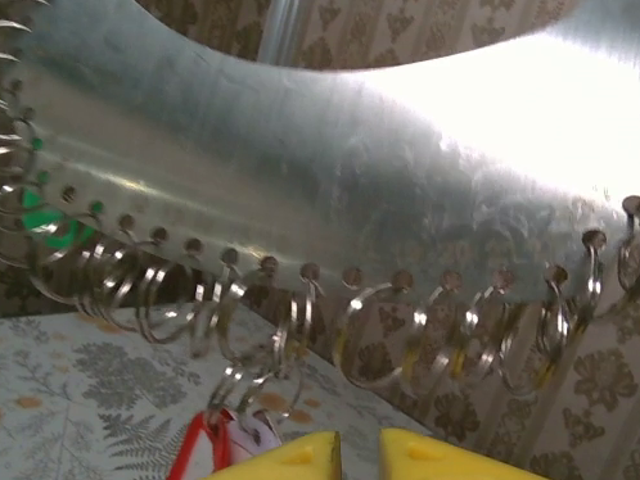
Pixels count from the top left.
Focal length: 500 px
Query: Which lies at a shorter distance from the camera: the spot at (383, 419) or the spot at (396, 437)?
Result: the spot at (396, 437)
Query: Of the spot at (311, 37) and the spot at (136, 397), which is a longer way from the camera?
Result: the spot at (311, 37)
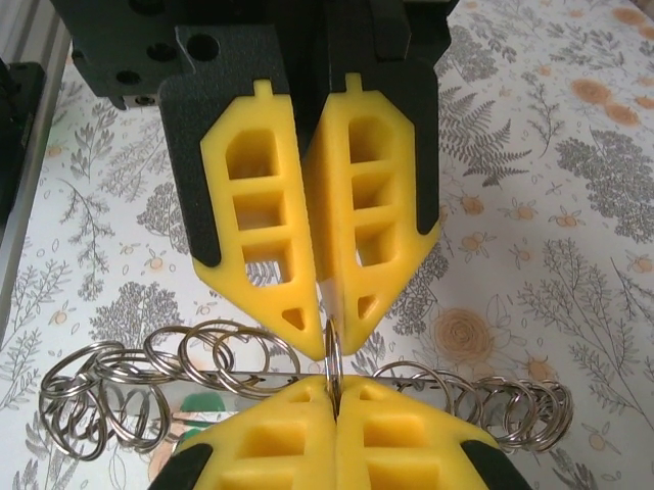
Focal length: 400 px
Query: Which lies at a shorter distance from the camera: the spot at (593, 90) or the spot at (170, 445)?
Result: the spot at (170, 445)
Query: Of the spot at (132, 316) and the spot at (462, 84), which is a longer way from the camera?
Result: the spot at (462, 84)
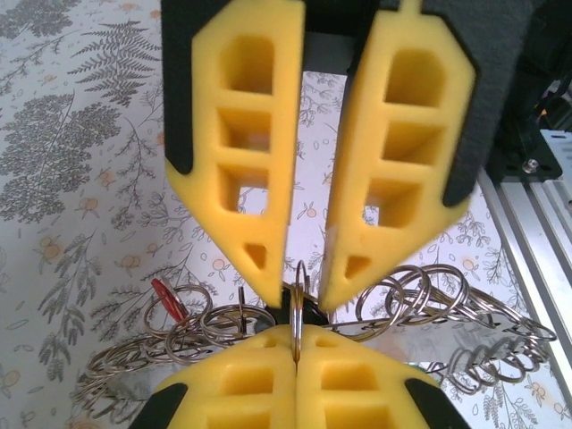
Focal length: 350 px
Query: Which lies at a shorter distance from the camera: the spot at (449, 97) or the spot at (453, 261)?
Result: the spot at (449, 97)
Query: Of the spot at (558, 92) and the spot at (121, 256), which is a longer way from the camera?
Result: the spot at (558, 92)
